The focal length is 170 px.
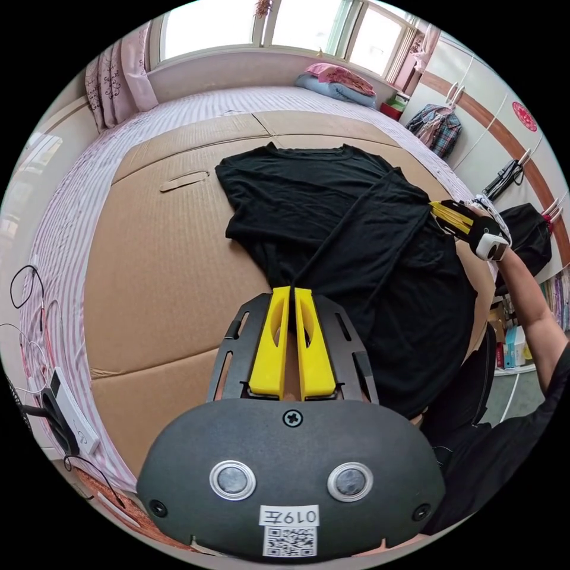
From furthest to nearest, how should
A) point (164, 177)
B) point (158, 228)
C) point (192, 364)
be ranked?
point (164, 177), point (158, 228), point (192, 364)

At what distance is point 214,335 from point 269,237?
0.669 ft

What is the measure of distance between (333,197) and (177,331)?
468 millimetres

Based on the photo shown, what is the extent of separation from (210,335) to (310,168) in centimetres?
51.7

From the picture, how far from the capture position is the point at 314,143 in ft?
1.69

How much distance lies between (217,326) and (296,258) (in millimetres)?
191

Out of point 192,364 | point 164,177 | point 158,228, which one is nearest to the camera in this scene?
point 192,364

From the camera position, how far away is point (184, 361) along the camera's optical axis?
23.6 centimetres

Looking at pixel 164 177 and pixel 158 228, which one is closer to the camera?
pixel 158 228

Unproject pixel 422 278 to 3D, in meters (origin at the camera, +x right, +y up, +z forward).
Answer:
(0.351, 0.028, 0.350)

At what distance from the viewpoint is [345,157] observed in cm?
48.8

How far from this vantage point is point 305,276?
305mm

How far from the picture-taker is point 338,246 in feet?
1.09

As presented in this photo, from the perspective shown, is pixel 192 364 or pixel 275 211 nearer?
pixel 192 364

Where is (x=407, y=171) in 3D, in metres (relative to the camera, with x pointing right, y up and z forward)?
(0.590, 0.584, 0.570)

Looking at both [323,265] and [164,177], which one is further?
[164,177]

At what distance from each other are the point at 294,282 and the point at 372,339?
18.8cm

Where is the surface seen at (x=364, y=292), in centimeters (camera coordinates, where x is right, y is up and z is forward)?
(15.3, -0.5, 31.0)

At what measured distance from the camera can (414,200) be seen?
0.45 meters

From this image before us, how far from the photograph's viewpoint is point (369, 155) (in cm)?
52.4

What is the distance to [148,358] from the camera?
0.22 metres

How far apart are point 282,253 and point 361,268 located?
0.17 m

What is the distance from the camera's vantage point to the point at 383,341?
0.959 feet
